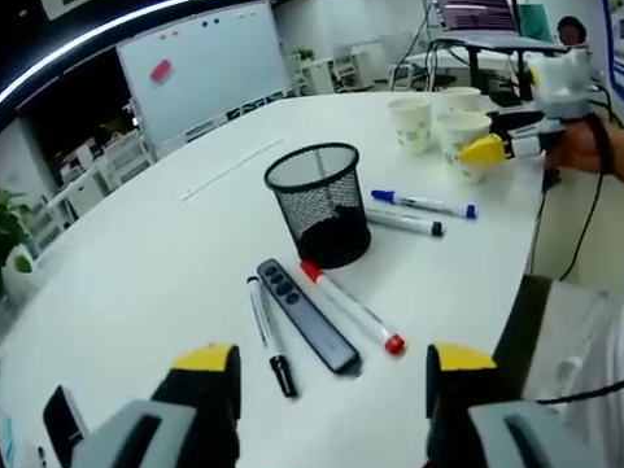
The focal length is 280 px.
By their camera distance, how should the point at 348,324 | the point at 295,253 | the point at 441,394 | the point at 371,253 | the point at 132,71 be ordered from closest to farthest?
the point at 441,394 → the point at 348,324 → the point at 371,253 → the point at 295,253 → the point at 132,71

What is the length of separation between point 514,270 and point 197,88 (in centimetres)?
144.2

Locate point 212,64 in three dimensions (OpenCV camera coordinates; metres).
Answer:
(-0.534, -0.857, 1.140)

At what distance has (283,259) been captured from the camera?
30.2 cm

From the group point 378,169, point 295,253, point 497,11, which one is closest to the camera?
point 295,253

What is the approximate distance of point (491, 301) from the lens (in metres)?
0.183

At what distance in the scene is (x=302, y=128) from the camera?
0.685 metres

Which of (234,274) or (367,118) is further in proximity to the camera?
(367,118)

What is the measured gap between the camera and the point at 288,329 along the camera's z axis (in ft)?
0.745

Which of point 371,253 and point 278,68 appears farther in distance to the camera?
point 278,68

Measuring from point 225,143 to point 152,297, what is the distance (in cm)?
62.7

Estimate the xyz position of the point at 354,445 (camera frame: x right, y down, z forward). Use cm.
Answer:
(2.4, 13.8, 13.7)

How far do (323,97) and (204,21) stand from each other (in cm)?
82.3

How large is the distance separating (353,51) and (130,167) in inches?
165.72

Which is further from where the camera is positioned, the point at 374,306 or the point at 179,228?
the point at 179,228

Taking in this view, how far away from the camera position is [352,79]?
4.422m

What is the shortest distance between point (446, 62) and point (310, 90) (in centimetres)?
280.8

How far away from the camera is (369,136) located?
0.518 m

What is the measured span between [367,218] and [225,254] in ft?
0.607

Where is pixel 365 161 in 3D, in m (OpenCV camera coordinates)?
(0.087, -0.119, 0.432)

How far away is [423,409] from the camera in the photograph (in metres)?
0.142

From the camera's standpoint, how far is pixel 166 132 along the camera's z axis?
1.143 meters

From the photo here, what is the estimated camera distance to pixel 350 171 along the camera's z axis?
218 millimetres
